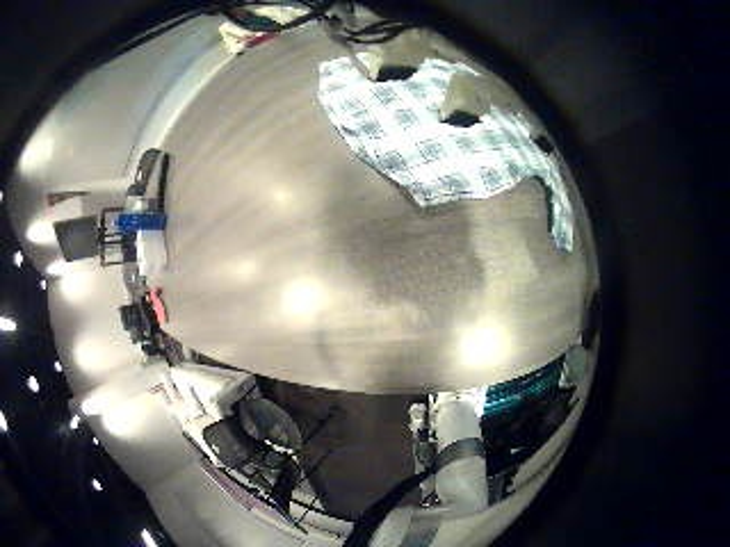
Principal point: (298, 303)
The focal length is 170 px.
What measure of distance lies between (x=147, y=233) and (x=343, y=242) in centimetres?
78.8

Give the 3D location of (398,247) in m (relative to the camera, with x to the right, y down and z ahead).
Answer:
(0.136, -0.076, 0.202)

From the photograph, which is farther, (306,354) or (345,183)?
(306,354)

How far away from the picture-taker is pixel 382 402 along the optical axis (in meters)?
1.02

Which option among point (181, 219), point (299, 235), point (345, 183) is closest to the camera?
point (345, 183)

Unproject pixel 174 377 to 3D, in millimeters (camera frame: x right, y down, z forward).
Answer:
(-1725, 1046, 1972)

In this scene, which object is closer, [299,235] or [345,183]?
[345,183]

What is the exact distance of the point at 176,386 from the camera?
2290 millimetres

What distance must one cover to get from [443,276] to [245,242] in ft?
1.17

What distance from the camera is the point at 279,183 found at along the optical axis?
0.27 m

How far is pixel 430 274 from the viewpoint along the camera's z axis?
0.613 feet

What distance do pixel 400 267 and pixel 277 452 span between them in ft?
5.23

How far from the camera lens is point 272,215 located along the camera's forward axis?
295 millimetres

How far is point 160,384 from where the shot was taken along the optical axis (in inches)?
124.69

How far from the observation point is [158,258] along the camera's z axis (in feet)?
1.90

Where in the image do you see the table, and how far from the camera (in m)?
(297, 251), 0.284 m

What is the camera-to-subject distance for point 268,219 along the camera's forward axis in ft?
0.99

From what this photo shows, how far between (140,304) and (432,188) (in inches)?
180.52
